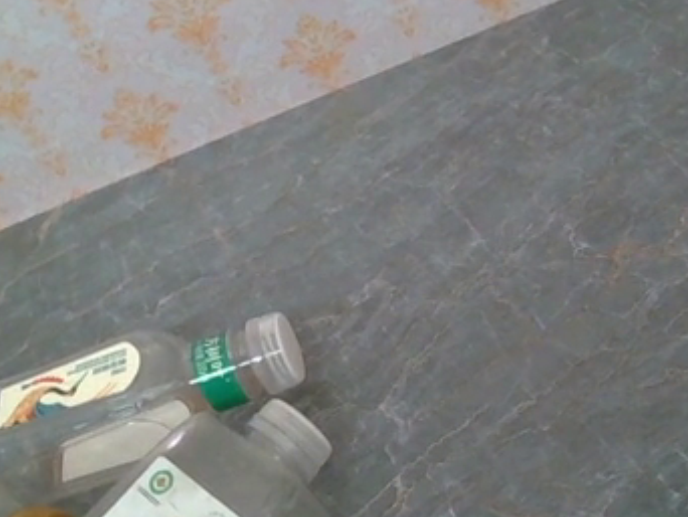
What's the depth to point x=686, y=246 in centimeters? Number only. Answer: 41.1
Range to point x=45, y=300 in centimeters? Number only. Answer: 55.9
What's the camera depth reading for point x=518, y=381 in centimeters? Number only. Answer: 39.0
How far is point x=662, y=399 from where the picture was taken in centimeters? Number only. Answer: 35.6
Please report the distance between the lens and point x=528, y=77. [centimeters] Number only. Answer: 55.4
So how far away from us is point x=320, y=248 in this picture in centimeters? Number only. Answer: 50.4
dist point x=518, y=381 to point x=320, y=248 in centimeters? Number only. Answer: 16.7
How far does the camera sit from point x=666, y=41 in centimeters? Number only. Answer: 53.2
